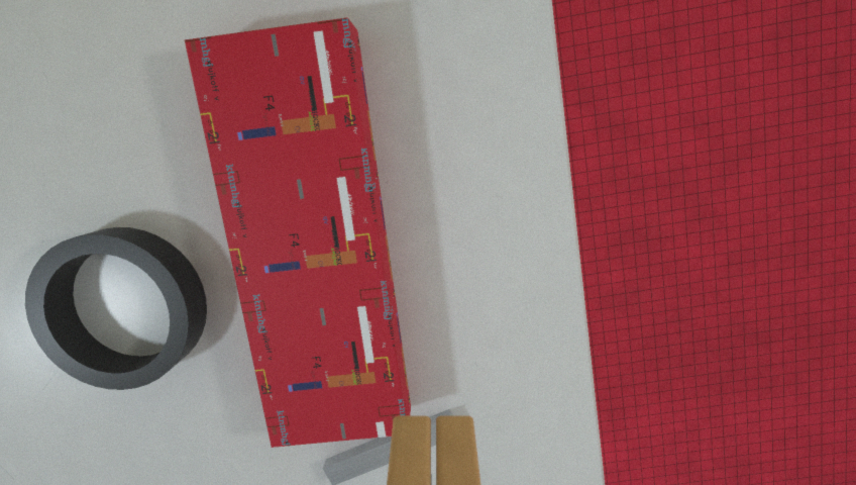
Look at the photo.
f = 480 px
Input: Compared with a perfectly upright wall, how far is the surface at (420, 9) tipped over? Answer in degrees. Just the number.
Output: 90
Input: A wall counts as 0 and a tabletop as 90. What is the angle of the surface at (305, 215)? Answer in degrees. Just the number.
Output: 90
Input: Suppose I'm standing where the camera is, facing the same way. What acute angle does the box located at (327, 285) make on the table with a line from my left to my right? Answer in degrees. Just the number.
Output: 83
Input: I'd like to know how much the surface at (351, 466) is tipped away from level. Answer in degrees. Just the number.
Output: 0
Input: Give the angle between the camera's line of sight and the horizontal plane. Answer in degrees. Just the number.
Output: 78
